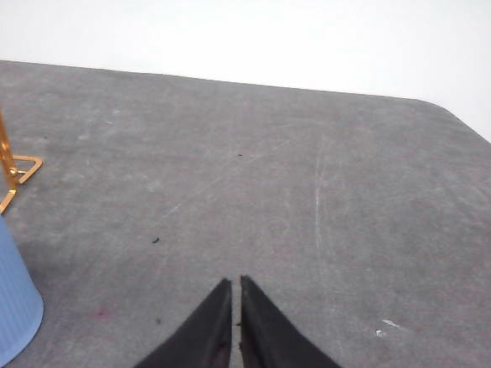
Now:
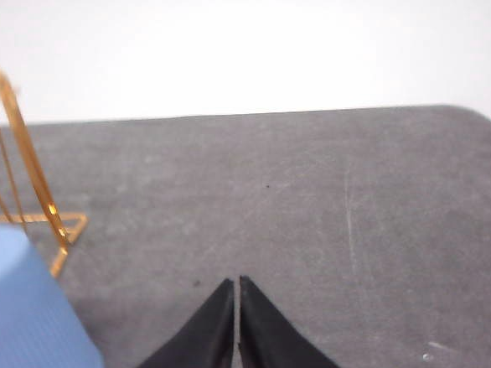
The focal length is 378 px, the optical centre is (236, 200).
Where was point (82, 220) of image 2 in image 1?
[36, 163]
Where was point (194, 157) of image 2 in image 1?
[166, 116]
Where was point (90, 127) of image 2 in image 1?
[56, 71]
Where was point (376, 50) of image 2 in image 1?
[363, 36]
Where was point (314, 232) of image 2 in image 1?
[282, 204]
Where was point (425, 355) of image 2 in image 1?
[378, 331]
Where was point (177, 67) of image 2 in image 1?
[157, 19]
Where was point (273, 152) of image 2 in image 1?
[248, 122]
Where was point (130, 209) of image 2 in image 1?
[91, 158]
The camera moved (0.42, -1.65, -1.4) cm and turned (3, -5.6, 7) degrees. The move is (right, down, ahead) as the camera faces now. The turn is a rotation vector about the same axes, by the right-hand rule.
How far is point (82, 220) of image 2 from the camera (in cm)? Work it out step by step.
Same point in image 1: (36, 163)
Lens distortion: small
Without the rotation = (36, 163) rotated by (-3, 5.6, -7) degrees = (80, 205)
Parallax in y = 205 - 220 = -15 px
Pixels from centre = 205 - 200 = 5 px
Depth = (focal length * move down - pixels from centre * move ahead) / parallax = (378 * (-1.65) - 5 * (-1.4)) / (-15) = (-623.7 - (-7)) / (-15) = -616.7 / (-15) = 41.1 cm
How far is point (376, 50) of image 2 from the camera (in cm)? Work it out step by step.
Same point in image 1: (363, 36)
Lens distortion: small
Without the rotation = (363, 36) rotated by (-3, 5.6, -7) degrees = (382, 37)
Parallax in y = 37 - 50 = -13 px
Pixels from centre = 37 - 200 = -163 px
Depth = (focal length * move down - pixels from centre * move ahead) / parallax = (378 * (-1.65) - (-163) * (-1.4)) / (-13) = (-623.7 - 228.2) / (-13) = -851.9 / (-13) = 65.5 cm
